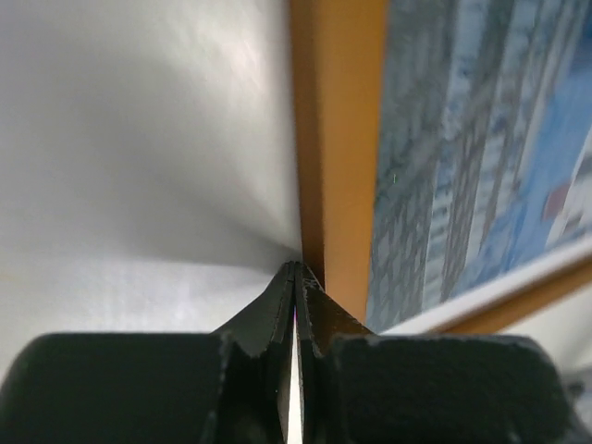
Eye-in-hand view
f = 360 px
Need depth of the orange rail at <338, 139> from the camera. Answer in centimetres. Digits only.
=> 11.9
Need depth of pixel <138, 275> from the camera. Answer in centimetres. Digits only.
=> 12.6
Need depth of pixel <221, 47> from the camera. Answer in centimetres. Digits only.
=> 9.9
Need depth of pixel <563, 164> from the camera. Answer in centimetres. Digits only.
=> 19.0
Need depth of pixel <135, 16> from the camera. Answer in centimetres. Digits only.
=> 8.8
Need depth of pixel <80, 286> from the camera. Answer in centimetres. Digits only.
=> 12.0
